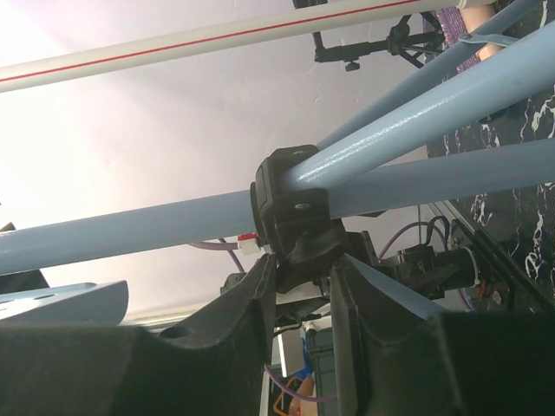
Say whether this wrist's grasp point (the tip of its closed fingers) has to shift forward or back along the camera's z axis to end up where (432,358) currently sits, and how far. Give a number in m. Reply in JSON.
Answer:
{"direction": "back", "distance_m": 0.113}

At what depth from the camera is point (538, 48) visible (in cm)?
7.7

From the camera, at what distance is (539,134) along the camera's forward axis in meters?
0.36

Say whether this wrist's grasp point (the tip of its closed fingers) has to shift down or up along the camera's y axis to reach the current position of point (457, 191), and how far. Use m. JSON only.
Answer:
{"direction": "up", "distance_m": 0.027}

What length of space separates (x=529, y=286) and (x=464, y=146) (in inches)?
9.02

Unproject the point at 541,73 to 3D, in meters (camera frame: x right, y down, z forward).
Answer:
(0.059, -0.030, 0.078)

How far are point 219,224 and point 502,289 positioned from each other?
0.49m

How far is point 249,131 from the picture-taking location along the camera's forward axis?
31.49 inches

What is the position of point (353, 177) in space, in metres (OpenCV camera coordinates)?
(0.025, -0.010, 0.120)

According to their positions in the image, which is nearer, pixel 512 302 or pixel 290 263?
pixel 290 263

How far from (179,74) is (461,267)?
2.038 feet

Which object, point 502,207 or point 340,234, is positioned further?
point 502,207

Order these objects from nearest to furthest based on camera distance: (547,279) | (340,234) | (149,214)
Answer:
(340,234)
(149,214)
(547,279)

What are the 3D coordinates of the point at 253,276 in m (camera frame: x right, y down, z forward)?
(-0.007, 0.021, 0.114)

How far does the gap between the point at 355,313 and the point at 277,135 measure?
2.430 feet

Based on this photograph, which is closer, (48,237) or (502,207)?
(48,237)

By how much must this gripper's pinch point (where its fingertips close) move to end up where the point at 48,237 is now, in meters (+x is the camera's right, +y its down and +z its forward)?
(-0.106, -0.008, 0.016)

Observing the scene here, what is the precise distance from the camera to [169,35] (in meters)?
0.40

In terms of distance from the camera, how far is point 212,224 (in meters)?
0.16

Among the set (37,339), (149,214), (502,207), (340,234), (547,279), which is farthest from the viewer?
(502,207)

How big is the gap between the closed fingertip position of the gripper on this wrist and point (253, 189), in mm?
35

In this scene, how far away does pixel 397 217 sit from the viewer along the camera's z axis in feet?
2.89

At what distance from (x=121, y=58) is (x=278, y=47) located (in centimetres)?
38.7

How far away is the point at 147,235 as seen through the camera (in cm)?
15.9

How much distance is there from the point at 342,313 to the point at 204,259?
2.882 feet

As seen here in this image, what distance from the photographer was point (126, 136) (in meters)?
0.81

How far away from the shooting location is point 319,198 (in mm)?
130
